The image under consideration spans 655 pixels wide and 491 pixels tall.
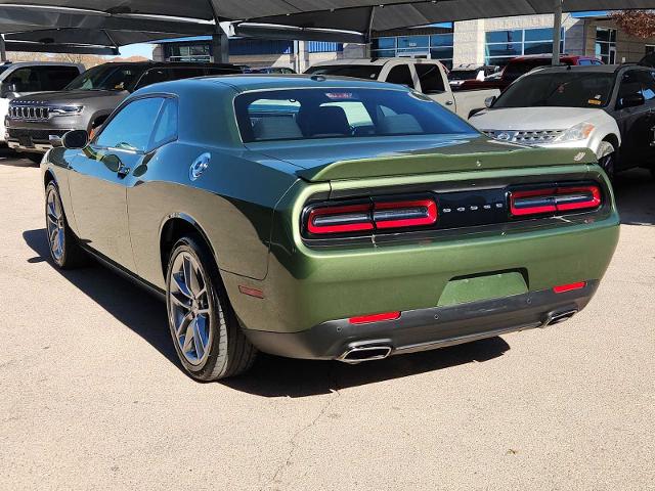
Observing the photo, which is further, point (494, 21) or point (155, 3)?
point (494, 21)

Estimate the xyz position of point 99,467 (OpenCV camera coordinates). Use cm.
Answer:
(-90, 88, 309)

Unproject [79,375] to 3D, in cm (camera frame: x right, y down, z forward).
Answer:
(-129, 68, 406)

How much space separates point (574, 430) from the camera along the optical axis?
3365 millimetres

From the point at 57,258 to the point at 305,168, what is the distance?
3708mm

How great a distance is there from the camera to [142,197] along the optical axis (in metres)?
4.33

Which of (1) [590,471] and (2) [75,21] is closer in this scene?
(1) [590,471]

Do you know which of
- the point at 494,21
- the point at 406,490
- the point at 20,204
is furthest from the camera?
the point at 494,21

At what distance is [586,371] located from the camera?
4.04m

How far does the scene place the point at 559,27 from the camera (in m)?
17.3

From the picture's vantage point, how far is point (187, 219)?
150 inches

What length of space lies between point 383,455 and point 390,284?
0.69 metres

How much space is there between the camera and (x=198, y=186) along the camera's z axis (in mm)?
3754

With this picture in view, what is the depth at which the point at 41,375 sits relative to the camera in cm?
407

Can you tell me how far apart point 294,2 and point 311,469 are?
59.5 feet

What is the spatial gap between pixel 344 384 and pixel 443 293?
85 centimetres

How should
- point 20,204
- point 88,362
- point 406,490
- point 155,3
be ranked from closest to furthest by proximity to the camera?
1. point 406,490
2. point 88,362
3. point 20,204
4. point 155,3

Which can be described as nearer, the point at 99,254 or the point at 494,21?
the point at 99,254

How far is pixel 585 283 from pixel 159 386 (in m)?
2.18

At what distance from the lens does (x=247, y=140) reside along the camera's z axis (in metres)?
3.92

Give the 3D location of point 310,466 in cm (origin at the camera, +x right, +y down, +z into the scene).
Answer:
(-7, 88, 308)

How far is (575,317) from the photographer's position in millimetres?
4934

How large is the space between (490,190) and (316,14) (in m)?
21.1
